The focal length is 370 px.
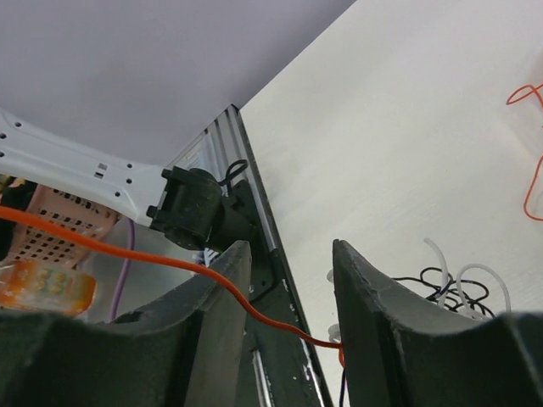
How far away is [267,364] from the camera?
41.2 cm

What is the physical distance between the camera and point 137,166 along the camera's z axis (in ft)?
1.361

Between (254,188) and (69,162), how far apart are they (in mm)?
250

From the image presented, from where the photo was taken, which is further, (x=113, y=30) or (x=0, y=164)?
(x=113, y=30)

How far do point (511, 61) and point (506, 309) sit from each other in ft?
0.843

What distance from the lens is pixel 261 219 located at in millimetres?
517

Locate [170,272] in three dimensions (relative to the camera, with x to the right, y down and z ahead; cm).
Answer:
(-16.8, 11.6, 62.3)

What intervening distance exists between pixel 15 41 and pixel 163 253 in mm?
397

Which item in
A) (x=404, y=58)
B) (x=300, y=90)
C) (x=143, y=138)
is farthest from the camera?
(x=143, y=138)

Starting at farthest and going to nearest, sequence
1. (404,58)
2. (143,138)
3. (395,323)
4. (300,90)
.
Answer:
(143,138), (300,90), (404,58), (395,323)

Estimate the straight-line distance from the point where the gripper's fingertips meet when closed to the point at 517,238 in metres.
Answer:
0.250

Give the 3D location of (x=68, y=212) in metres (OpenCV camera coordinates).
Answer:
(-0.416, 0.018, 0.775)

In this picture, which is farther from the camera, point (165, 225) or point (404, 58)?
point (404, 58)

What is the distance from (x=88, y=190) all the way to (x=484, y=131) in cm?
41.1

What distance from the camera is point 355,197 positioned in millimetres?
431

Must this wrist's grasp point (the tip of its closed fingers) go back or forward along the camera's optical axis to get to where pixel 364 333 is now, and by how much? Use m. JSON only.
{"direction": "back", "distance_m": 0.070}

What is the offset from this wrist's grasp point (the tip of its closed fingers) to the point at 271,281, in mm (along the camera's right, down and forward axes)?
(-6, 79, 302)

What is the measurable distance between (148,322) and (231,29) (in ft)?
2.118

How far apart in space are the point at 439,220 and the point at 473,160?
0.225ft

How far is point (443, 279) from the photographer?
32.4 cm

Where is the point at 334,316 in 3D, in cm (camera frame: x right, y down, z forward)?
(6.8, 12.0, 38.4)

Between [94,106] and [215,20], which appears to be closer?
[215,20]

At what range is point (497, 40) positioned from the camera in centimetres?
38.8

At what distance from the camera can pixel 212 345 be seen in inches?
3.12

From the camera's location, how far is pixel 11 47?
58.0cm

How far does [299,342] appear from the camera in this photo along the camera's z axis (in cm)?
39.8

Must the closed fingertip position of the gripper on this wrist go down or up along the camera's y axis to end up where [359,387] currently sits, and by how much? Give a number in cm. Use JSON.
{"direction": "down", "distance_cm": 2.6}
